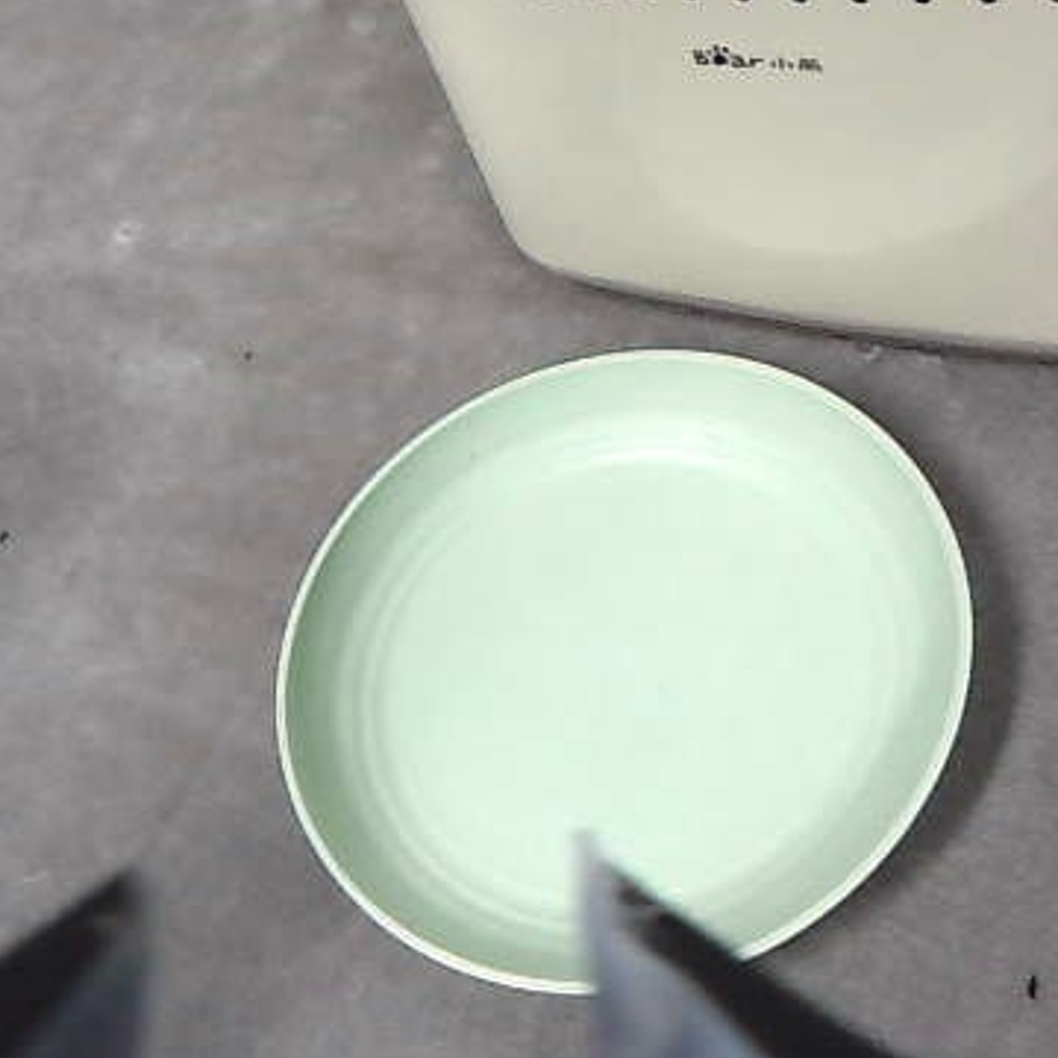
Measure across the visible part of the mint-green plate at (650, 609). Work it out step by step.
Physical span ≈ 19.4 cm
Edge pixels: (280, 737), (968, 595)
Apparent span = √((968 − 280)² + (737 − 595)²) = 703 px
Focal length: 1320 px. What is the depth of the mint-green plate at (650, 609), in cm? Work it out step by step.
Distance from the camera = focal length × physical span / apparent span = 1320 × 19.4 / 703 = 36.4 cm
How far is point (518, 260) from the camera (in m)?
0.48
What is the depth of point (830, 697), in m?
0.36
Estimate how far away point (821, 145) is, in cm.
33.0
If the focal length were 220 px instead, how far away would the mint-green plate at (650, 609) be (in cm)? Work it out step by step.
Distance from the camera = focal length × physical span / apparent span = 220 × 19.4 / 703 = 6.1 cm
